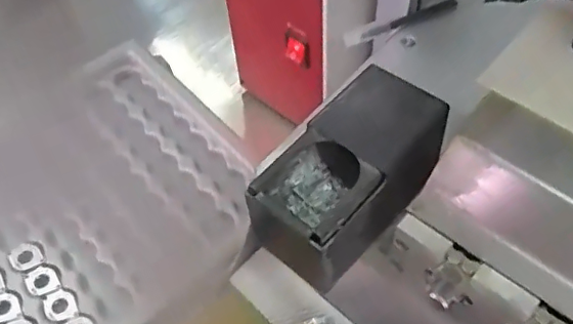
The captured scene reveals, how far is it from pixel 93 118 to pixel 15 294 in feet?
0.657

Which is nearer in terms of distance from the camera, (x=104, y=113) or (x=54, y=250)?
(x=54, y=250)

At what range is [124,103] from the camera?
61.4 cm

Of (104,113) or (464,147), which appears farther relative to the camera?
(104,113)

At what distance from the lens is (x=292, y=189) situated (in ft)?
1.096

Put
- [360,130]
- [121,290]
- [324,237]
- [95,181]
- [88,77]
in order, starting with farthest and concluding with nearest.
[88,77] → [95,181] → [121,290] → [360,130] → [324,237]

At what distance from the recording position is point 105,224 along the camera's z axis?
0.530 metres

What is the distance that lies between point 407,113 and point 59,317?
1.109 feet

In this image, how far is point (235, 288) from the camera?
451mm

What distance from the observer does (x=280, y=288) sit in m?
0.450

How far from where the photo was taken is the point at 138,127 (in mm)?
596

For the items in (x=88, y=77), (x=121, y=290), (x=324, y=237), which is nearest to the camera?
(x=324, y=237)

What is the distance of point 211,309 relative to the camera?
450 millimetres

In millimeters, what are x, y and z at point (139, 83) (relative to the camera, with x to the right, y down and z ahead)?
(-161, -86, 636)

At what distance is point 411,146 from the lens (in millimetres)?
304

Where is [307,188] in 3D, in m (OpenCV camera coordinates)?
(0.012, 0.016, 0.344)

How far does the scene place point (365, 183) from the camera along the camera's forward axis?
0.965 ft

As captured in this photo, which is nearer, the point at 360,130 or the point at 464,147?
the point at 464,147

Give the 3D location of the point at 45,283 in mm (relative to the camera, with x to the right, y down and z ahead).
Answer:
(-206, 103, 494)

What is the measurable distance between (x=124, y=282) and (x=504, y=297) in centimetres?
34.0

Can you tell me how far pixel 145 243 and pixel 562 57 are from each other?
367 mm

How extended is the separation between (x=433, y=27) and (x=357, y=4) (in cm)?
6.6

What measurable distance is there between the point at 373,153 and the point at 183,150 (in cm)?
31.5
